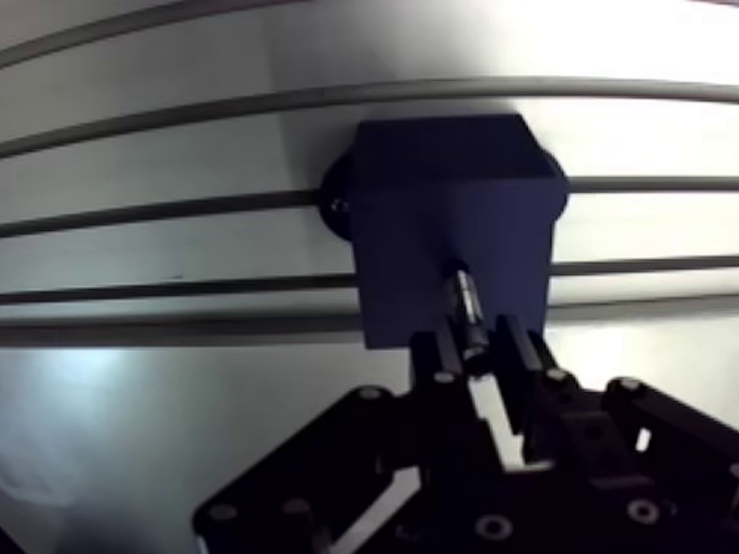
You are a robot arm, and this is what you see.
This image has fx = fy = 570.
**Need depth of the spot at pixel <673, 373> from the camera. Use m. Leave out the unit.**
0.319

**what is distance of the spot at pixel <390, 372> to the camera
Use m. Leave out the unit.**
0.326

**I want to know how far the spot at pixel <651, 43> is from the camera. Use m. Leave out the unit.**
0.218

